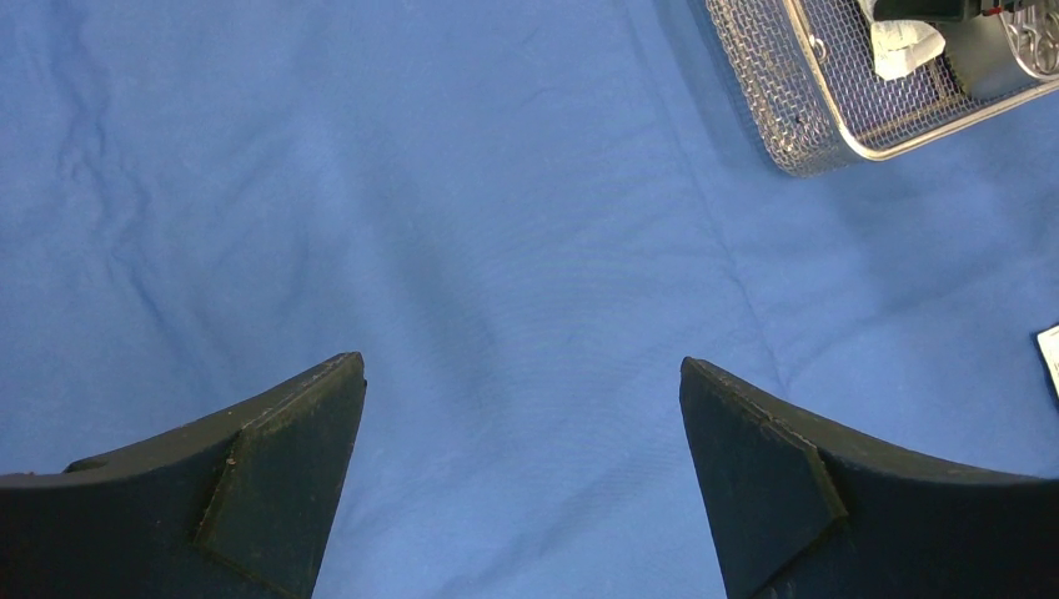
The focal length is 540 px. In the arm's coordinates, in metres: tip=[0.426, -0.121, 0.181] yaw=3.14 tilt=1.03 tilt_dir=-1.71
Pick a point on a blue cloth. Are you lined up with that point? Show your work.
Blue cloth: at (453, 187)
Spot straight below the gripper: (460, 374)
Gap right in the picture ~ -0.006 m
Gap up in the picture ~ 0.106 m
Picture right, in the arm's axes = (cos(yaw), sin(yaw)) = (cos(3.14), sin(3.14)) = (-1.000, 0.002)
Picture up, in the arm's axes = (-sin(yaw), cos(yaw)) = (-0.002, -1.000)
Move = gap right * picture right + gap up * picture up = -0.006 * (-1.000, 0.002) + 0.106 * (-0.002, -1.000) = (0.006, -0.106) m
New position = tip + move = (0.426, -0.121) + (0.006, -0.106) = (0.432, -0.227) m
Length of the move = sqrt(0.006**2 + (-0.106)**2) = 0.106 m
Lined up (within 0.02 m)? 0.106 >= 0.02, so no
